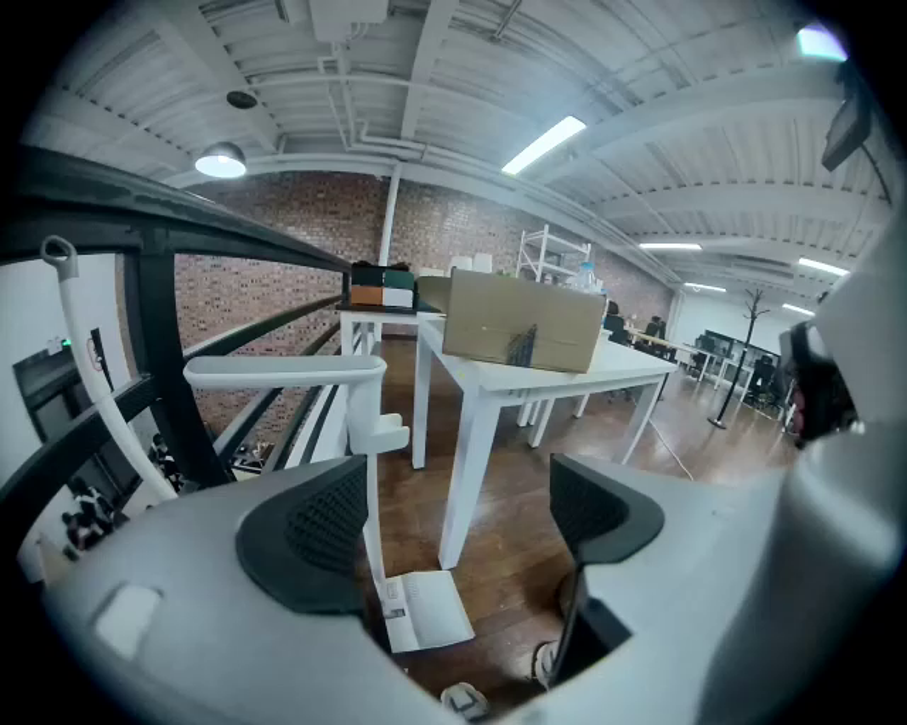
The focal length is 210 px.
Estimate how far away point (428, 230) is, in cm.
282.1
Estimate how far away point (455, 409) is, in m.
1.59
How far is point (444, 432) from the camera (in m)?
1.31
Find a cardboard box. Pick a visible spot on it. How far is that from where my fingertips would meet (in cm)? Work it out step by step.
Where the fingertips would meet: pixel (470, 457), depth ~ 11.0 cm
Cardboard box: pixel (522, 323), depth ~ 30.7 cm
Forward = object depth - fingertip depth = 30.7 - 11.0 = 19.7 cm
Right of the fingertips ~ 9.0 cm
Down from the fingertips ~ -10.7 cm
Straight-line distance = sqrt(forward**2 + right**2 + down**2) = sqrt(19.7**2 + 9.0**2 + (-10.7)**2) = 24.2 cm
